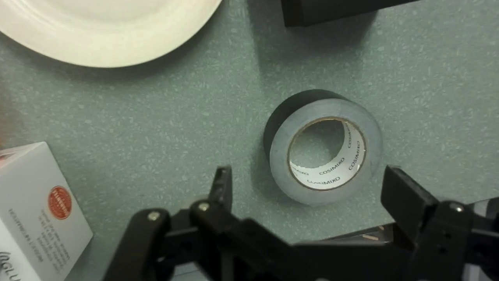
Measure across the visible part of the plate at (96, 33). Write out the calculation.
Real size ≈ 16.7 cm
Opposite edges: (4, 33), (195, 33)
Size in pixels = 195 - 4 = 191 px
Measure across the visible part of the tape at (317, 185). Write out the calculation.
Real size ≈ 11.2 cm
Opposite edges: (269, 162), (378, 126)
Size in pixels = √((378 - 269)² + (162 - 126)²) = 115 px
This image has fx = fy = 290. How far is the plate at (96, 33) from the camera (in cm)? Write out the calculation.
Distance = focal length · real size / size in pixels = 290 · 16.7 / 191 = 25.4 cm
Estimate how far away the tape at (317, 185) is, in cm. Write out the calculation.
Distance = focal length · real size / size in pixels = 290 · 11.2 / 115 = 28.2 cm
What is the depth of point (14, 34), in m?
0.254
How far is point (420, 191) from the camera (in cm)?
12.8
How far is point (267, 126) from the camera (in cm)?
31.6
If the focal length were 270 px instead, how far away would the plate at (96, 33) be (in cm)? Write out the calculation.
Distance = focal length · real size / size in pixels = 270 · 16.7 / 191 = 23.6 cm
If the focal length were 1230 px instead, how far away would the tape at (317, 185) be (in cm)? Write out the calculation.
Distance = focal length · real size / size in pixels = 1230 · 11.2 / 115 = 119.8 cm
